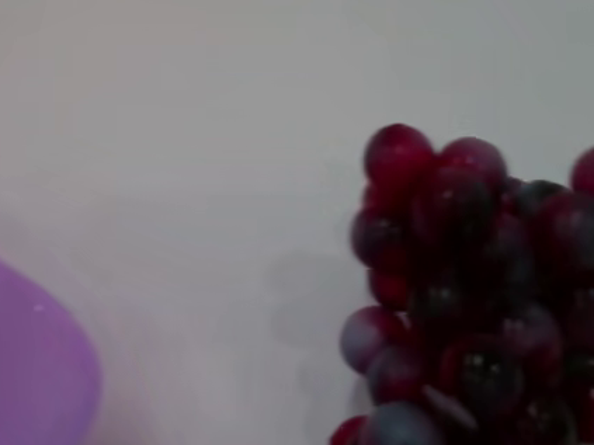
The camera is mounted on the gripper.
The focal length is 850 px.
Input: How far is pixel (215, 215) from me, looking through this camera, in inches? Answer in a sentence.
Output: Pixel (215, 215) is at a depth of 11.3 in.
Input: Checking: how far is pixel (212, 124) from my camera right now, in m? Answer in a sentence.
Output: The camera is separated from pixel (212, 124) by 0.321 m.
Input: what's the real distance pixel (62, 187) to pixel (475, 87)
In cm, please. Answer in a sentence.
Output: Going straight from pixel (62, 187) to pixel (475, 87) covers 15.7 cm.
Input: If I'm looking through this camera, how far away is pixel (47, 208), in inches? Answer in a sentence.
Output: In camera coordinates, pixel (47, 208) has a depth of 11.7 in.
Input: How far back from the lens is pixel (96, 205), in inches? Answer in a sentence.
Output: Pixel (96, 205) sits 11.6 in from the camera.
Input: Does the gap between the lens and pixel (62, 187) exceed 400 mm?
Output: no
